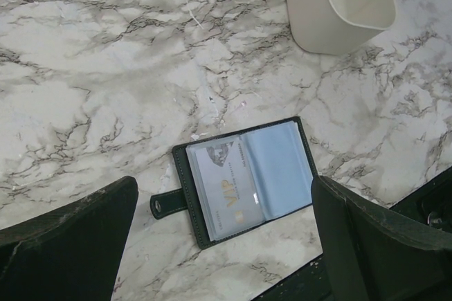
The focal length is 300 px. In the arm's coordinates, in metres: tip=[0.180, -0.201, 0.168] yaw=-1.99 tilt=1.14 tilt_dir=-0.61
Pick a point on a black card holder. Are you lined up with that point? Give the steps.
Black card holder: pixel (177, 200)
Spot straight below the gripper: (170, 198)
Gap right in the picture ≈ 0.007 m
Gap up in the picture ≈ -0.001 m
Picture right, in the arm's axes = (cos(yaw), sin(yaw)) = (cos(-1.99), sin(-1.99)) = (-0.407, -0.913)
Picture up, in the arm's axes = (-sin(yaw), cos(yaw)) = (0.913, -0.407)
Move = gap right × picture right + gap up × picture up = 0.007 × (-0.407, -0.913) + (-0.001) × (0.913, -0.407) = (-0.004, -0.006) m
New position = tip + move = (0.180, -0.201) + (-0.004, -0.006) = (0.176, -0.207) m
Distance to move = √((-0.004)² + (-0.006)²) = 0.007 m
Lined up (within 0.02 m)? 0.007 < 0.02, so yes
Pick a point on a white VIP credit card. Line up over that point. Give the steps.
White VIP credit card: pixel (236, 215)
Spot straight below the gripper: (170, 198)
Gap right in the picture ≈ 0.065 m
Gap up in the picture ≈ -0.016 m
Picture right, in the arm's axes = (cos(yaw), sin(yaw)) = (cos(-1.99), sin(-1.99)) = (-0.407, -0.913)
Picture up, in the arm's axes = (-sin(yaw), cos(yaw)) = (0.913, -0.407)
Move = gap right × picture right + gap up × picture up = 0.065 × (-0.407, -0.913) + (-0.016) × (0.913, -0.407) = (-0.041, -0.053) m
New position = tip + move = (0.180, -0.201) + (-0.041, -0.053) = (0.139, -0.254) m
Distance to move = √((-0.041)² + (-0.053)²) = 0.067 m
Lined up before moving (within 0.02 m)? 0.067 ≥ 0.02, so no
